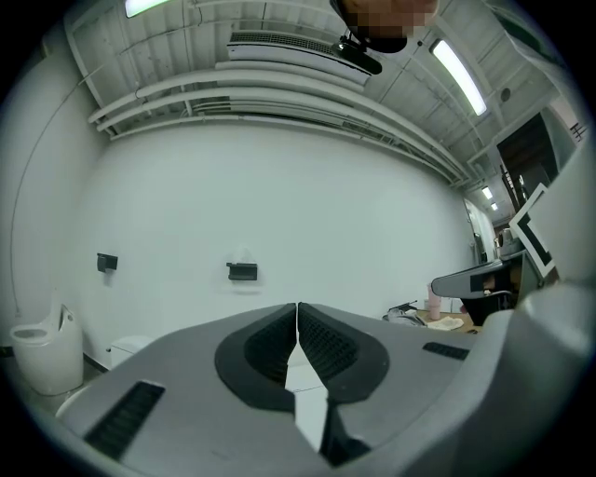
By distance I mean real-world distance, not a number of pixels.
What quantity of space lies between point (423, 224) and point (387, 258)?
33.49 inches

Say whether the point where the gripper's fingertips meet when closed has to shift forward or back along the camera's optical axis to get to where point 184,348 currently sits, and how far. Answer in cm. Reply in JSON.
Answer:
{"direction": "back", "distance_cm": 6.6}

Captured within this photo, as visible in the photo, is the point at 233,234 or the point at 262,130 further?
the point at 262,130

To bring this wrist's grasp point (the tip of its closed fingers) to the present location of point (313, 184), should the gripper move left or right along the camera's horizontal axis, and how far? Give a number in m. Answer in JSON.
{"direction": "right", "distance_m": 0.130}

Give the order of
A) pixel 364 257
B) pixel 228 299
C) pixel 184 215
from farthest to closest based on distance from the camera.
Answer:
pixel 364 257 → pixel 184 215 → pixel 228 299

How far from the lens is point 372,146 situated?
5.103ft

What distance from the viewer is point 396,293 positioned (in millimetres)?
1011

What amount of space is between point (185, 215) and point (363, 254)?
136.2 centimetres

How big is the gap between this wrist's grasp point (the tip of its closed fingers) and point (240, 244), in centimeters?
85.0

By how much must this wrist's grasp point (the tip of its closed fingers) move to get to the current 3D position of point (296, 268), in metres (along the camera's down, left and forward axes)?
(0.159, 0.010, 0.796)

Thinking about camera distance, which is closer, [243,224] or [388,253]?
[243,224]

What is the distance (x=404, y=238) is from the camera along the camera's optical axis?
1.204 metres

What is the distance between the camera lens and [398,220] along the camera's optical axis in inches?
49.12

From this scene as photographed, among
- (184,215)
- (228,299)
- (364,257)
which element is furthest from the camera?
(364,257)

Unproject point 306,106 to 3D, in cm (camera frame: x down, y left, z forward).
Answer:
(-136.8, -10.5, 116.1)

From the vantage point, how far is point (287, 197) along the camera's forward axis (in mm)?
1042

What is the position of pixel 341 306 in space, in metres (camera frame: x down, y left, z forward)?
(0.484, -0.309, 0.893)

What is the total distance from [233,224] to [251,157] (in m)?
0.624

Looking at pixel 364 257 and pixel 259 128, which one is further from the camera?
pixel 259 128

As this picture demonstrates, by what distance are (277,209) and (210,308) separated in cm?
79.3

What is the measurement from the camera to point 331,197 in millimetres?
1129

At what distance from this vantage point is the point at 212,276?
2.561ft

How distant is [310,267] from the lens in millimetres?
926

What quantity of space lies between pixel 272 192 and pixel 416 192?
1.877 metres

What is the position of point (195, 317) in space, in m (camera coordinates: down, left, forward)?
(0.499, 0.627, 0.684)

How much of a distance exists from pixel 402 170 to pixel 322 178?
4.519ft

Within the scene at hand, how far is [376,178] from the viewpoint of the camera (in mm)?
1355
